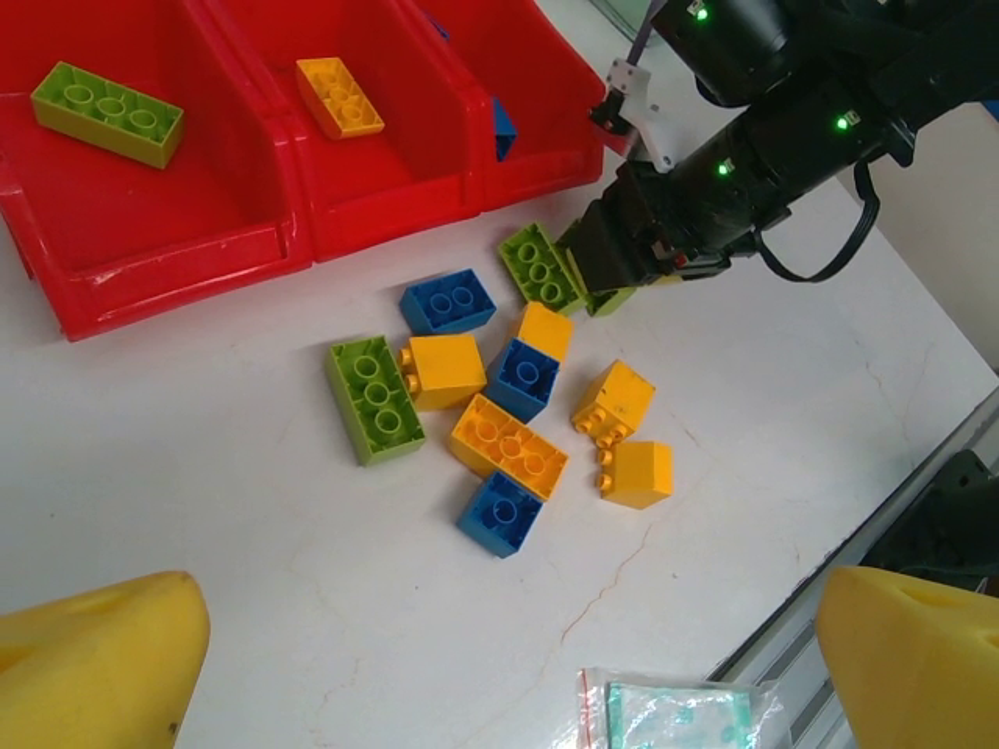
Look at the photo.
Suppose this photo were printed on window glass so it reads correctly from indoors. Seen from indoors, is the small blue brick at column 501, row 514 to the right or left of the long lime green brick at column 81, row 105?
Options: right | left
right

Reading this image like a line of English text, which would you reach first, the long lime green brick at column 81, row 105 or the small blue brick at column 501, row 514?
Options: the small blue brick | the long lime green brick
the long lime green brick

